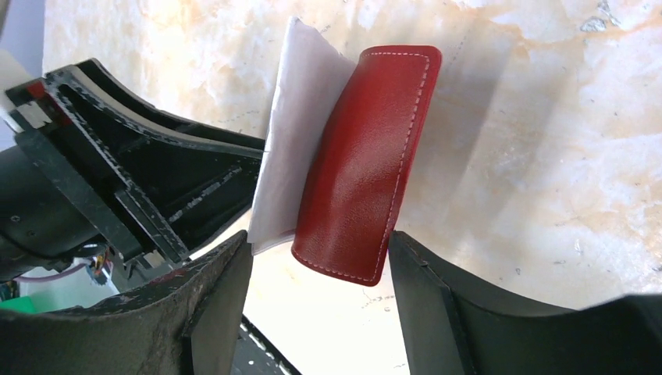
### I'd like the real length of the red card holder, please. I need it in centimeters. Roughly is fine. Use a full sentence.
Based on the photo, the length of the red card holder is estimated at 10 cm.

